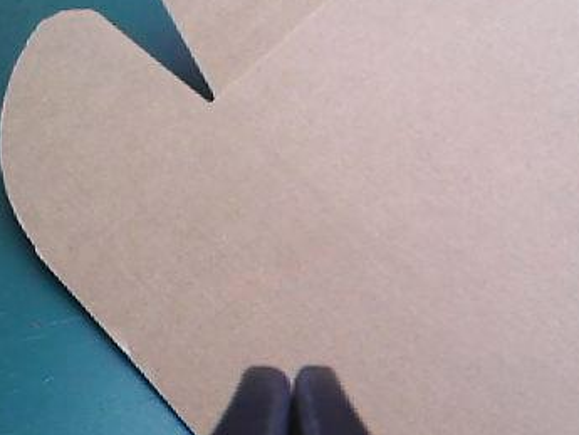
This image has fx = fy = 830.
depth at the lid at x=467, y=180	33.9 centimeters
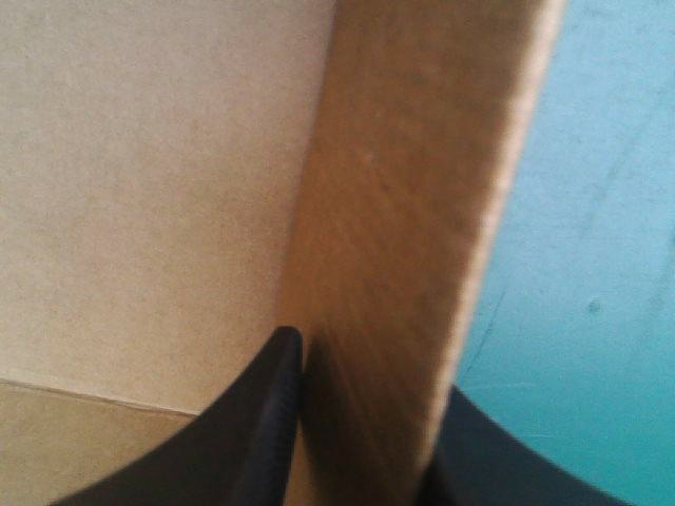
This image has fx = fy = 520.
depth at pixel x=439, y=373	7.2 centimeters
